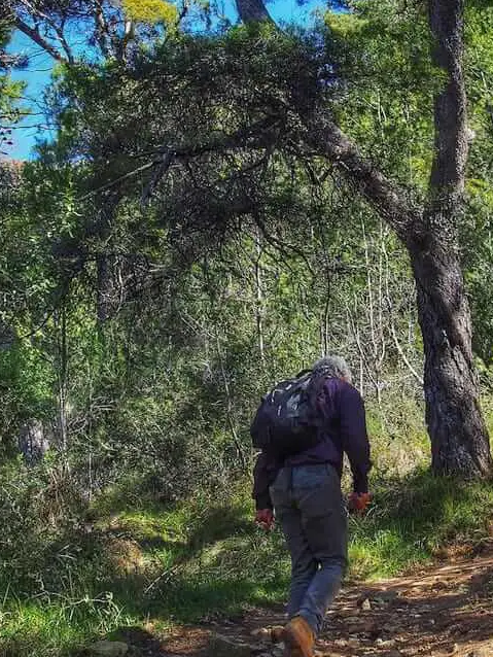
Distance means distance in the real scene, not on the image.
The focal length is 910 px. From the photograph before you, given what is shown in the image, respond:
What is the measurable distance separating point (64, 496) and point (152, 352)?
6.98 ft

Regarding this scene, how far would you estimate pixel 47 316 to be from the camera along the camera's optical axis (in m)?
7.18

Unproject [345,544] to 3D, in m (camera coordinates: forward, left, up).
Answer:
(5.26, -0.58, -1.26)

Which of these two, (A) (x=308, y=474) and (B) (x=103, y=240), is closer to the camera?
(A) (x=308, y=474)

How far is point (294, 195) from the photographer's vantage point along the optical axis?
855cm

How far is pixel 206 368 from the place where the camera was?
10253 mm

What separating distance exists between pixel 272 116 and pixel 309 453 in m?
3.73

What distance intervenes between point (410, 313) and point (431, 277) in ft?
10.4

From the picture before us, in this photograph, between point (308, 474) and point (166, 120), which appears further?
point (166, 120)

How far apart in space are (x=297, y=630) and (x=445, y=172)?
5.13 m

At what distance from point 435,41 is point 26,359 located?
4806 millimetres

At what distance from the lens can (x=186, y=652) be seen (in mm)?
5560

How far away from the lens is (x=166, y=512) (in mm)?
9614

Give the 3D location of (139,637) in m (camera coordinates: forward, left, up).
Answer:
(5.70, 0.67, -1.93)

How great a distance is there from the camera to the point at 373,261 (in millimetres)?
11173

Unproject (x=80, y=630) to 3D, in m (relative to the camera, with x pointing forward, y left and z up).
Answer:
(5.64, 1.02, -1.86)

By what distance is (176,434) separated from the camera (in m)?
9.97

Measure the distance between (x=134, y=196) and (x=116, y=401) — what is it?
2429mm

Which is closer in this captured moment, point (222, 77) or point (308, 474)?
point (308, 474)

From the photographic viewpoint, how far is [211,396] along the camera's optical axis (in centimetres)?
1028

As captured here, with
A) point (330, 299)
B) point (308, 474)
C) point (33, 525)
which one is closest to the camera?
point (308, 474)

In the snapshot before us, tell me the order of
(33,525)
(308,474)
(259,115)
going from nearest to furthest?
(308,474), (33,525), (259,115)

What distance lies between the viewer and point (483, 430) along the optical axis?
8391mm
